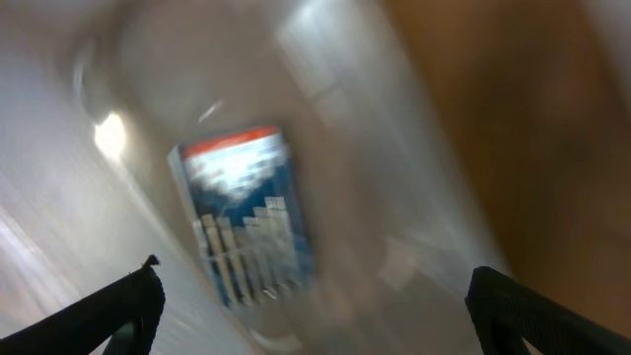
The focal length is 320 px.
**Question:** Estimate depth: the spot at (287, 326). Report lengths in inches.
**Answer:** 11.5 inches

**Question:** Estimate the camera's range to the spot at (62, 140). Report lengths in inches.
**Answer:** 9.7 inches

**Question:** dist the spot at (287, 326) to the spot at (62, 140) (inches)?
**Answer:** 9.5 inches

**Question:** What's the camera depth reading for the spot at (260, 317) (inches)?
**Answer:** 11.3 inches

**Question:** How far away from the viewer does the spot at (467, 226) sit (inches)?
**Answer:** 12.2 inches

